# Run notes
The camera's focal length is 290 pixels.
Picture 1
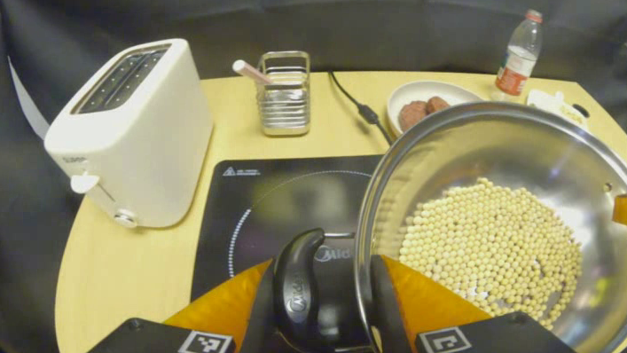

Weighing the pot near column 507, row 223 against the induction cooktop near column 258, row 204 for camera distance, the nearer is the pot.
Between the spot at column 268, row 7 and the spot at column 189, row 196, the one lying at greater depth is the spot at column 268, row 7.
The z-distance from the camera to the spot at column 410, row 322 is 3.5 inches.
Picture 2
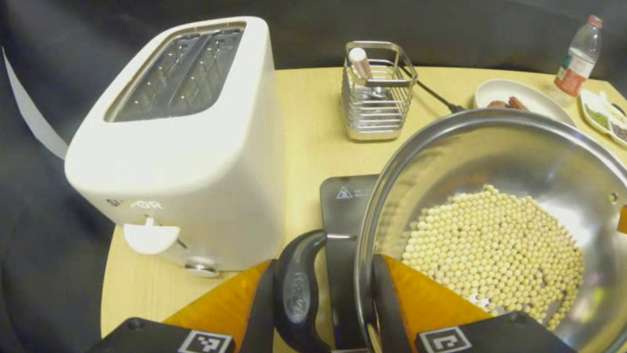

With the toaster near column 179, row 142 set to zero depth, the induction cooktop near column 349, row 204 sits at 4.7 inches.
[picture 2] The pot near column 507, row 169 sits 8.8 inches from the camera.
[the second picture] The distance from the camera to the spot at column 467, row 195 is 9.0 inches.
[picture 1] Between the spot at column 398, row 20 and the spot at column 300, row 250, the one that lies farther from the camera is the spot at column 398, row 20.
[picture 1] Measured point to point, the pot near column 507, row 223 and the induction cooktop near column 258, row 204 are 10.0 inches apart.
